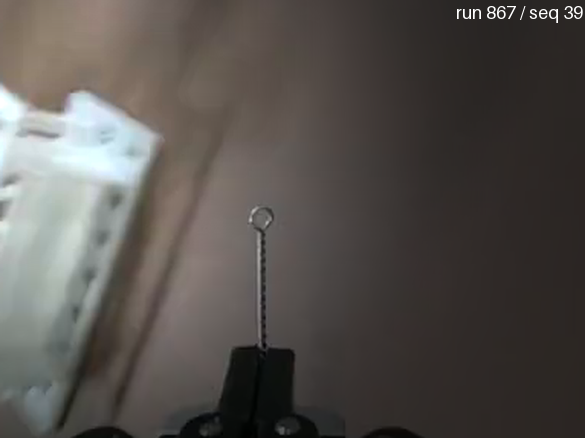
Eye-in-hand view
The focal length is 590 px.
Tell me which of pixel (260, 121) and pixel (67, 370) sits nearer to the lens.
pixel (260, 121)
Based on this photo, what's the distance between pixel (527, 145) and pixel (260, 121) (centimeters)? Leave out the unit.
14.0
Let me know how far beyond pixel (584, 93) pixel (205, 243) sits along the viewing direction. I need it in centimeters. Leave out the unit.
11.4
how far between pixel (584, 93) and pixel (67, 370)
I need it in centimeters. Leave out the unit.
33.5
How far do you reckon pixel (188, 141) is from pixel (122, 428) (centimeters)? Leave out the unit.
17.9
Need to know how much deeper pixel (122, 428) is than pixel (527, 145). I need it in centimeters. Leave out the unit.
13.7
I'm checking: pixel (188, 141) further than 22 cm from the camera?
Yep
